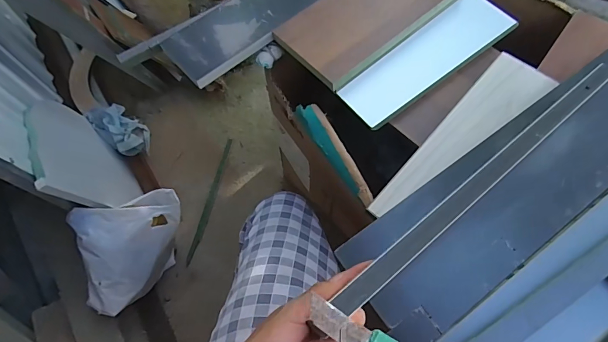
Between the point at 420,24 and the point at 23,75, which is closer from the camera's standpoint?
the point at 420,24

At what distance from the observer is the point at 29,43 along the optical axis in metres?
1.180

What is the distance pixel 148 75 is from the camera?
1.187m

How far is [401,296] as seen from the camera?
0.367 m

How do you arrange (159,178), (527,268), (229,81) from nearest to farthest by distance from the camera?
(527,268) < (159,178) < (229,81)

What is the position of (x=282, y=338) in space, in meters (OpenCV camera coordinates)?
(-0.014, 0.126, 0.284)

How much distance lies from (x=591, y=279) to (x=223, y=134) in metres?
1.004

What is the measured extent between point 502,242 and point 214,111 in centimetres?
100.3

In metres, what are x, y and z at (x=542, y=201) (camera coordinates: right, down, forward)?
(0.266, 0.034, 0.390)

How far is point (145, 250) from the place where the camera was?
84.2cm

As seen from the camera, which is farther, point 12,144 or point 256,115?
point 256,115

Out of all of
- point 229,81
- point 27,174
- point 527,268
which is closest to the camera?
point 527,268

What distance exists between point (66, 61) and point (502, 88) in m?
1.379

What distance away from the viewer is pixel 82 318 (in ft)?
2.949

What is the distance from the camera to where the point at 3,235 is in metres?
1.103

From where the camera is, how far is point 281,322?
0.951 ft

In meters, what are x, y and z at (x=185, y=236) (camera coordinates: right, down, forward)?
(-0.309, 0.173, 1.021)

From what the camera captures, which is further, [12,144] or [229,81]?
[229,81]

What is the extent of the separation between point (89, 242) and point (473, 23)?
0.835 m

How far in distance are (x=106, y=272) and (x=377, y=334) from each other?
73.9 cm

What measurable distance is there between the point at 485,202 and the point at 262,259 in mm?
289

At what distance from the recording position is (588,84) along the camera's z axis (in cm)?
36.2

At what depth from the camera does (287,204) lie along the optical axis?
1.949 ft
